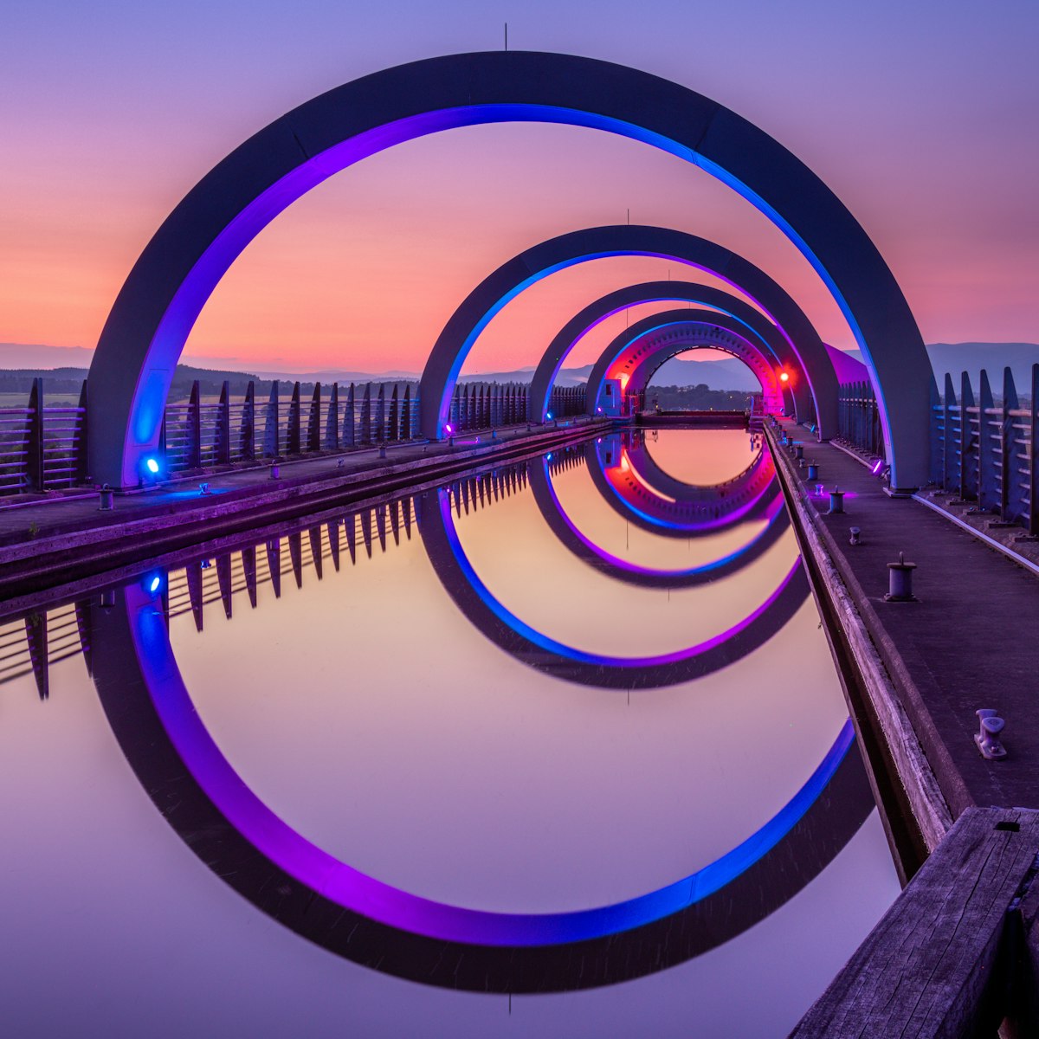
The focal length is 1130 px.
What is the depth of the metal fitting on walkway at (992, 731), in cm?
392.2
